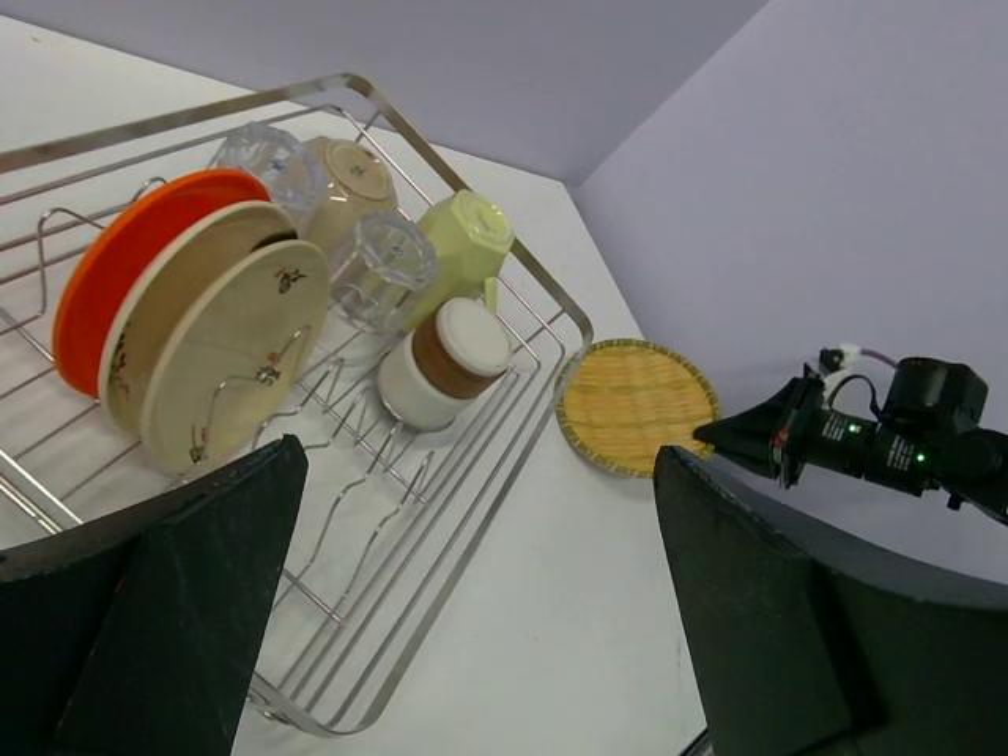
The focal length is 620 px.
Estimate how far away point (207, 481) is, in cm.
11.4
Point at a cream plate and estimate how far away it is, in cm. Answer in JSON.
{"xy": [237, 331], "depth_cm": 35.4}
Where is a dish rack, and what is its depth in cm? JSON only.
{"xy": [400, 504], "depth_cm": 46.3}
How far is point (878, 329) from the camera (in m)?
0.71
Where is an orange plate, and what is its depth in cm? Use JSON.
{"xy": [145, 229], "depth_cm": 28.7}
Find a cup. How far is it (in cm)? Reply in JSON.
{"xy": [457, 355], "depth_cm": 42.5}
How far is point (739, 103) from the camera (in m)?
0.80
